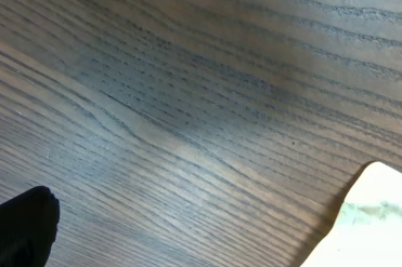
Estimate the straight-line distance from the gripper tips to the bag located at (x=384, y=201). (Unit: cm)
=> 14.0 centimetres.
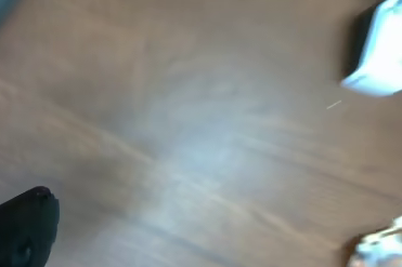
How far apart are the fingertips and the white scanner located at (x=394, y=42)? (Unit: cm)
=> 44.7 centimetres.
